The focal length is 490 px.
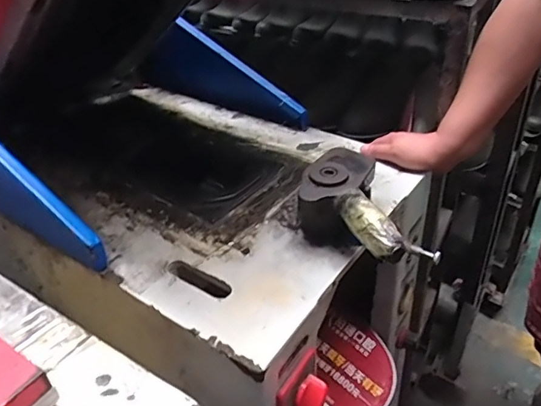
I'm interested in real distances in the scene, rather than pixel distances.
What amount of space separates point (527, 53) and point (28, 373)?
2.117 ft

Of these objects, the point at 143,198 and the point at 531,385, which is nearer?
the point at 143,198

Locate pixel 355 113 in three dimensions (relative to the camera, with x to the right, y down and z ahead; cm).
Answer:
(18.0, -19.1, 101.5)

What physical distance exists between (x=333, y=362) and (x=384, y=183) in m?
0.306

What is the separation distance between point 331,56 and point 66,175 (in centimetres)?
65.0

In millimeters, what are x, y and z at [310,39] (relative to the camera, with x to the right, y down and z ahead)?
(94, -382, 1105)

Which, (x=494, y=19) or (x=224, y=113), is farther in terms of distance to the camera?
(x=224, y=113)

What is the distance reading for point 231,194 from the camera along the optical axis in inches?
24.53

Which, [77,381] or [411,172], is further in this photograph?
[411,172]

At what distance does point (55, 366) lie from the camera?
43.5cm

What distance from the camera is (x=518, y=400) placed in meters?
1.313

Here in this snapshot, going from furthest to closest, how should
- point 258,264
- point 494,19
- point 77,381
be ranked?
point 494,19 → point 258,264 → point 77,381

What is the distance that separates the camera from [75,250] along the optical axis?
0.521 meters

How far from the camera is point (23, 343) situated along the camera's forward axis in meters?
0.455

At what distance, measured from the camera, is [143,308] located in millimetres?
491

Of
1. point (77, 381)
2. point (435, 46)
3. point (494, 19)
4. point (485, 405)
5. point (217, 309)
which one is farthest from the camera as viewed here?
point (485, 405)

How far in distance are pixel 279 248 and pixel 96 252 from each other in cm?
18.9

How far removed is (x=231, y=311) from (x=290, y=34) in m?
0.816

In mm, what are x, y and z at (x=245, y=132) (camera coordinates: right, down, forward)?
(-38, -112, 765)

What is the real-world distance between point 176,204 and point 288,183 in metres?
0.145

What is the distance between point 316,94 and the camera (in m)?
1.066

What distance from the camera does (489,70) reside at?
1.988ft

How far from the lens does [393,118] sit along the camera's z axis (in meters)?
0.940
